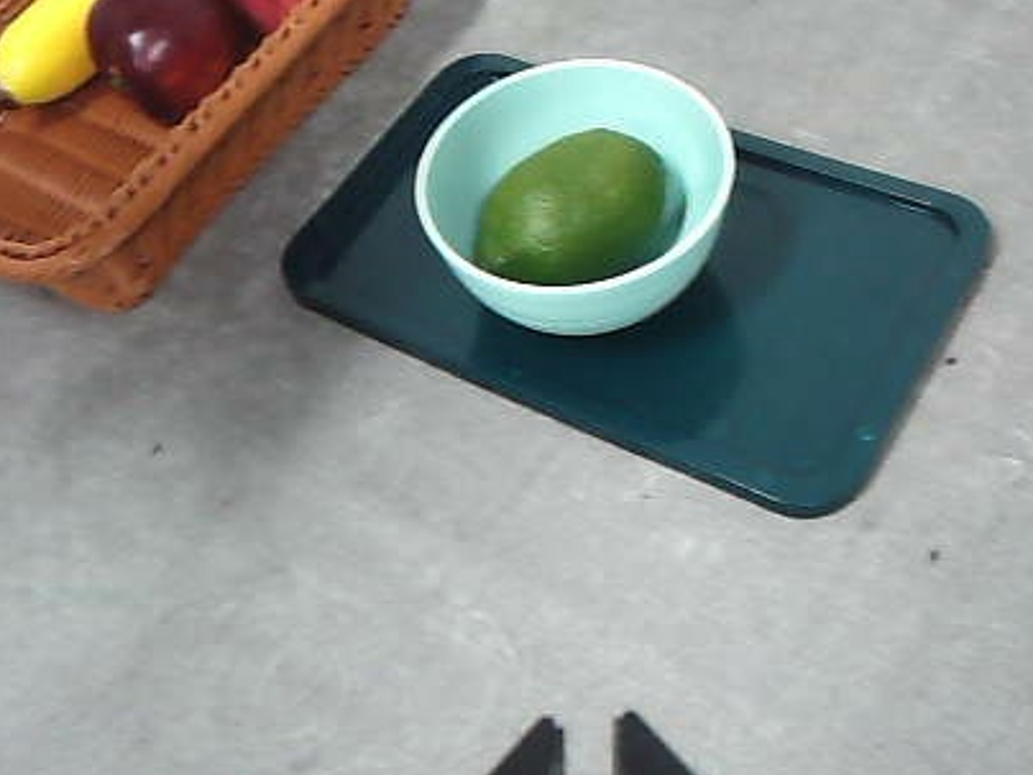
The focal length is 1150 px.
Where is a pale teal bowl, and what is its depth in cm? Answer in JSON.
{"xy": [543, 103], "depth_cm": 45.8}
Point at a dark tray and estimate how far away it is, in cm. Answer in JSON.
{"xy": [770, 384], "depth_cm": 43.9}
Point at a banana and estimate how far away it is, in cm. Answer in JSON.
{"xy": [42, 52], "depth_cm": 51.9}
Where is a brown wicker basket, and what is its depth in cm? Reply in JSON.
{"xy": [116, 200], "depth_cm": 44.6}
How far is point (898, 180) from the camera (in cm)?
47.7
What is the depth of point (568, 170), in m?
0.43
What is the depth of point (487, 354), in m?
0.46
